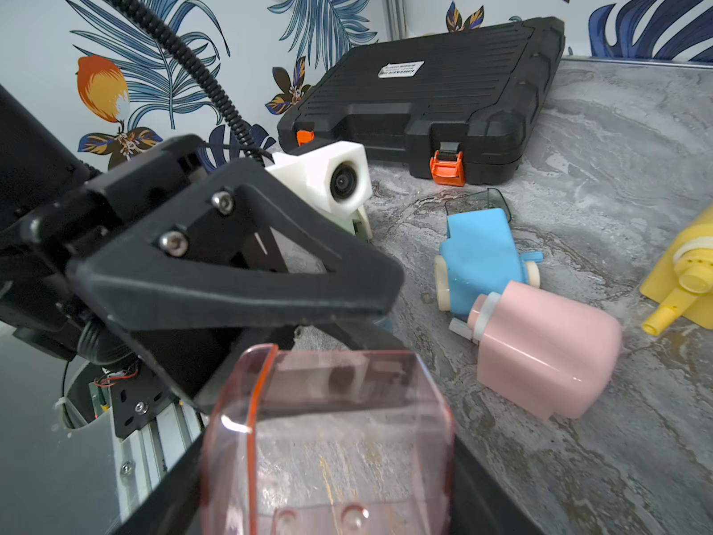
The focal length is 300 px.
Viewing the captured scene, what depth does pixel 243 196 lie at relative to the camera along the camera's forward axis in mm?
91

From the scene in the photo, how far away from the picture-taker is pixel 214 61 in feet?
1.792

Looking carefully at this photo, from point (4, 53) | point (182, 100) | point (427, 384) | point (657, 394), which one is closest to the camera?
point (427, 384)

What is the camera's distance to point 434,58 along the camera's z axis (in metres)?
0.475

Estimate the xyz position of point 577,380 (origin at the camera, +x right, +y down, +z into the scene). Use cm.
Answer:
(12.2, 5.9, 18.1)

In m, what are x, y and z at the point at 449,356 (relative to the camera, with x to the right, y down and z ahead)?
(0.081, 0.074, 0.279)

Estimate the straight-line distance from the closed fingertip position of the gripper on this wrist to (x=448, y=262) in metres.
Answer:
0.206

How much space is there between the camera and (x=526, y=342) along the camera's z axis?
0.198 m

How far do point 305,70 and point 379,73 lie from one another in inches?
10.61

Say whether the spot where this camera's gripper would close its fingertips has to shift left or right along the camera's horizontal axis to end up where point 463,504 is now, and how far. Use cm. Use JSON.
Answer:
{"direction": "right", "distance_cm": 3.0}

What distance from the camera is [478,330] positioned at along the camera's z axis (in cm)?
21.6

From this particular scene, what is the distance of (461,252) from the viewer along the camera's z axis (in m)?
0.277

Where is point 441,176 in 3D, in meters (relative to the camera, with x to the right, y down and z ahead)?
(0.105, -0.107, 0.388)

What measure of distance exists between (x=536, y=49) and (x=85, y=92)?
0.668 m

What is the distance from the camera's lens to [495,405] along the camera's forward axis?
24.9 cm

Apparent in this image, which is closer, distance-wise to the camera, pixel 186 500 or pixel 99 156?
pixel 186 500

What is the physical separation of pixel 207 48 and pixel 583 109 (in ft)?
2.044

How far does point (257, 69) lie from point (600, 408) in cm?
72.1

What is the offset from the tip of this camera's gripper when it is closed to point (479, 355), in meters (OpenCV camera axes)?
(0.094, 0.009, 0.126)

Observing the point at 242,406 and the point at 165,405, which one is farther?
the point at 165,405

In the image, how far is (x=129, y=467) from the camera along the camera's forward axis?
27.6cm

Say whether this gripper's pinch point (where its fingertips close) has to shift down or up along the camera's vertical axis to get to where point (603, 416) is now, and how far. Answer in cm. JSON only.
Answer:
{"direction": "down", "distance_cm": 5.0}

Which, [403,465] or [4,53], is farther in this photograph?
[4,53]

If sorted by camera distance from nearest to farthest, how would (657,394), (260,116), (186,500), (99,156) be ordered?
(186,500), (657,394), (99,156), (260,116)

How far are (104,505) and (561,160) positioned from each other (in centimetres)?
60.1

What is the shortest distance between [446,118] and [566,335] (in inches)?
10.61

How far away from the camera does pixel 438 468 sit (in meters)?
0.067
